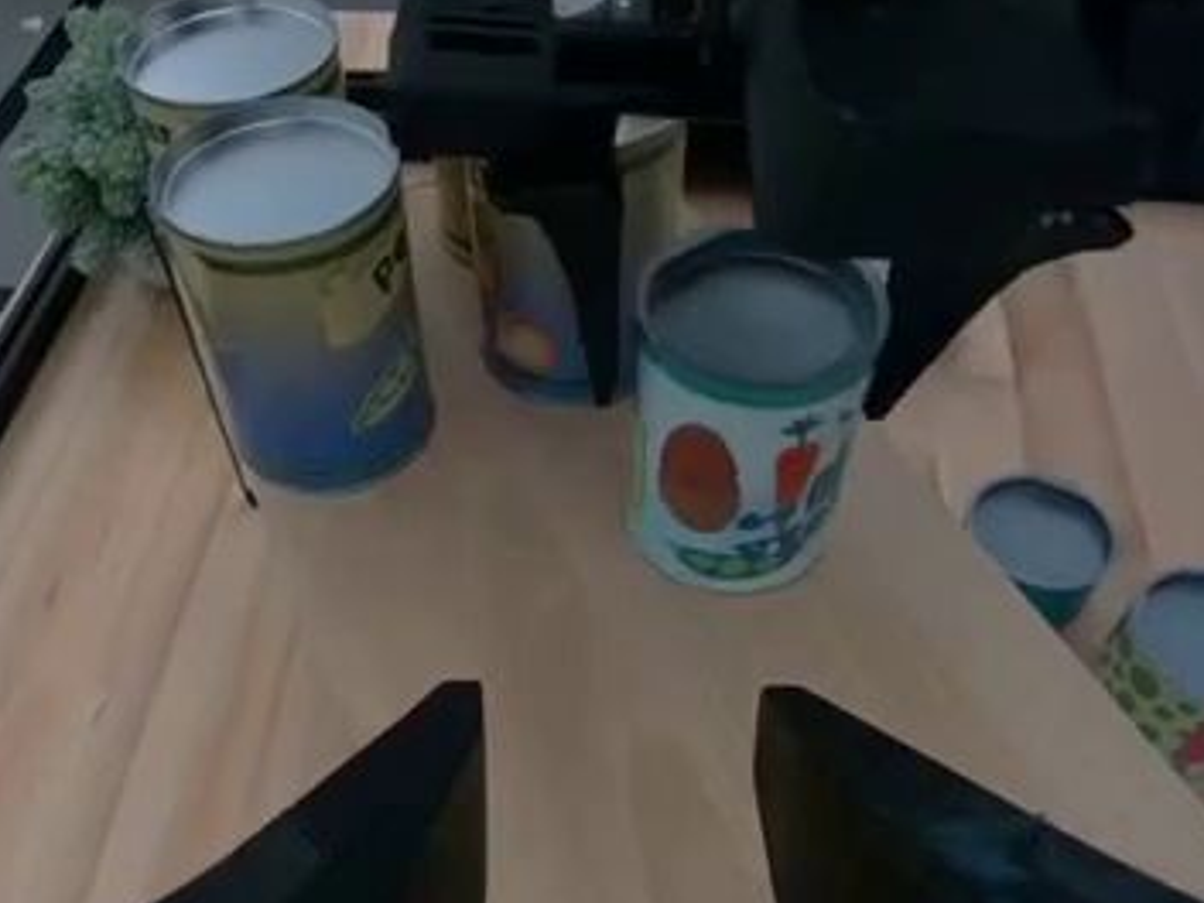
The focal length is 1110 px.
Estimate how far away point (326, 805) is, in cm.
7.8
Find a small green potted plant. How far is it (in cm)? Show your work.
Position in the image: (80, 155)
Edge pixels: (74, 13), (88, 273)
Size in the image = sqrt((88 - 74)**2 + (273 - 13)**2) = 260 px
Physical size ~ 13.4 cm
Depth = focal length * physical size / size in the image = 1110 * 13.4 / 260 = 57.2 cm
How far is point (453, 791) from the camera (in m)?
0.081
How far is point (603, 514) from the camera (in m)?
0.350
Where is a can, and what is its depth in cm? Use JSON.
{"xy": [278, 200], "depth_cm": 29.1}
